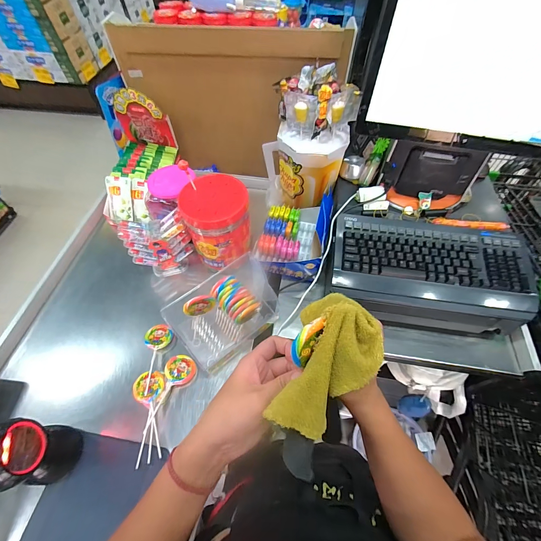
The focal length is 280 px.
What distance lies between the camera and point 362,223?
2.088 ft

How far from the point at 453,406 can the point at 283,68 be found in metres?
1.02

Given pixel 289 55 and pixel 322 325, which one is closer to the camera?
pixel 322 325

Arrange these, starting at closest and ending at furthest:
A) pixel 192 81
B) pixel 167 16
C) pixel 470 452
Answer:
1. pixel 167 16
2. pixel 192 81
3. pixel 470 452

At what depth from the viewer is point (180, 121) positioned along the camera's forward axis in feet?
2.85

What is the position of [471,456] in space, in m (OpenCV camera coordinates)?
(0.624, 0.580, 0.881)

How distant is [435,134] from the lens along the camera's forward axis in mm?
581

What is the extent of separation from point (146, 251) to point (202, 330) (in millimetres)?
247

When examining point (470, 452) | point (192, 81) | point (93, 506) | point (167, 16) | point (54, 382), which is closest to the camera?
point (93, 506)

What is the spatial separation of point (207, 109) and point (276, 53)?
26.3 cm

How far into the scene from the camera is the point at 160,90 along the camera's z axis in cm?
78.2

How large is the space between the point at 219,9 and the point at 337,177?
0.47m

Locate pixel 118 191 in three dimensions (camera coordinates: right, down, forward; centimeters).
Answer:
(-43.0, -22.2, 79.8)

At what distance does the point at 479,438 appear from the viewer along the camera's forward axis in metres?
0.86

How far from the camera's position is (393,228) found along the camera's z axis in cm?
63.0

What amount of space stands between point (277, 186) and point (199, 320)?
0.45 meters

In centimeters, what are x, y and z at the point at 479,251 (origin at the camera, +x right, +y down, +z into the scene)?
(44.5, -4.0, 60.3)

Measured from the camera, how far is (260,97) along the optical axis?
2.670 ft

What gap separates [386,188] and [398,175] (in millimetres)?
38

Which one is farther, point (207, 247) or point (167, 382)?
point (207, 247)

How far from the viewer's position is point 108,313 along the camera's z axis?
0.68 m

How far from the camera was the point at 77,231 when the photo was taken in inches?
31.78

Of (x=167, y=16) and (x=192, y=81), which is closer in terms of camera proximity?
(x=167, y=16)
